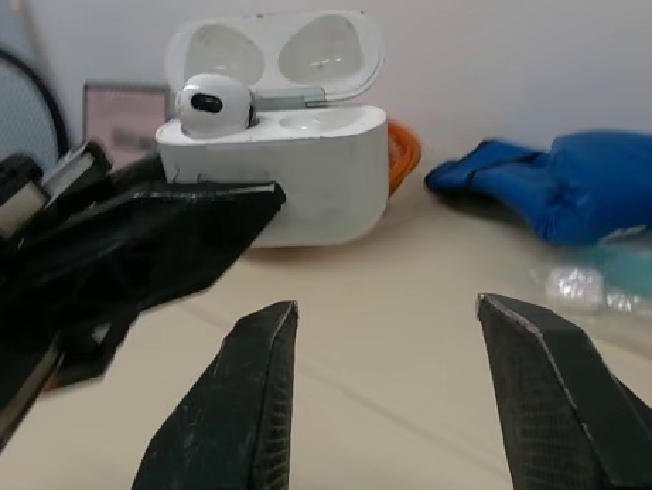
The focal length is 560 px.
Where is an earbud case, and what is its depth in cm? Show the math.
Pixel: (306, 61)
Edge pixels: (265, 14), (277, 245)
Apparent span = sqrt((277 - 265)**2 + (245 - 14)**2) = 231 px
Physical span ~ 6.2 cm
Depth = focal length * physical span / apparent span = 560 * 6.2 / 231 = 15.0 cm
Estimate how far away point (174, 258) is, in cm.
14.3
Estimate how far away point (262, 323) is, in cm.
8.3
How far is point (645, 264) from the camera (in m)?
0.49
